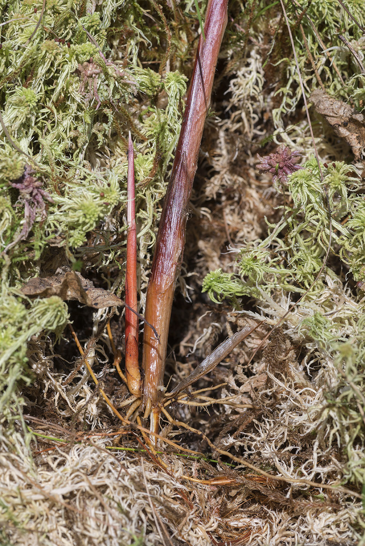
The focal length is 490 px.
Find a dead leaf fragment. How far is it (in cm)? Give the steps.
Location: (71, 290)
Endpoints: (27, 282), (123, 302)
Span in the image = sqrt((123 - 27)**2 + (302 - 282)**2) = 98 px
Actual span ~ 2.7 cm
Distance = focal length * actual span / span in the image = 490 * 2.7 / 98 = 13.5 cm
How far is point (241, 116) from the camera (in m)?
0.18
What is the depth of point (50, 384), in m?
0.14
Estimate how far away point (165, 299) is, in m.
0.15
